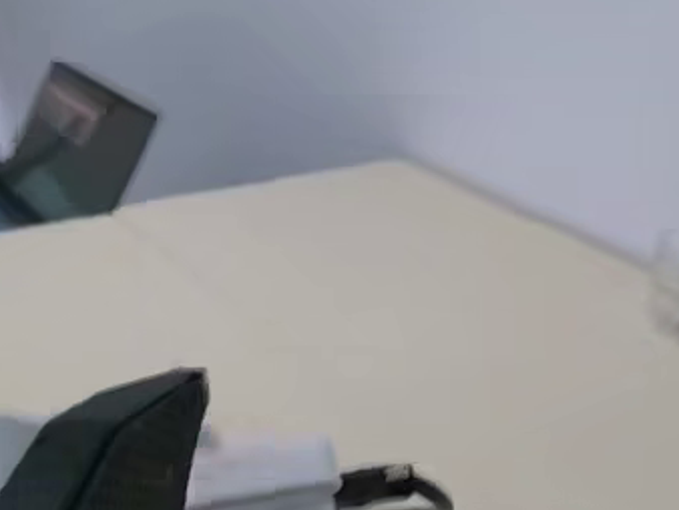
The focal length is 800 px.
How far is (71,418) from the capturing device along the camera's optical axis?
79 millimetres

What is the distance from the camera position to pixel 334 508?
0.212 m

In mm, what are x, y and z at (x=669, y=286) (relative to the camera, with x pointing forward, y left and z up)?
(625, -268, -25)

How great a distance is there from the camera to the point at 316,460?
0.211m

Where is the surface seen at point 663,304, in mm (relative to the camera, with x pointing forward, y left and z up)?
(637, -269, -41)

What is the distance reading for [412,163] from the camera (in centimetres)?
97.9

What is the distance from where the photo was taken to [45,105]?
3.713 feet

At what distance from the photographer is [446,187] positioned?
0.917 meters

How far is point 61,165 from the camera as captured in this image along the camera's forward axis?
105.9cm

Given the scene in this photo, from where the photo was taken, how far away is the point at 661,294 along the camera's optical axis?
2.090ft

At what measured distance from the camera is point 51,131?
43.44 inches
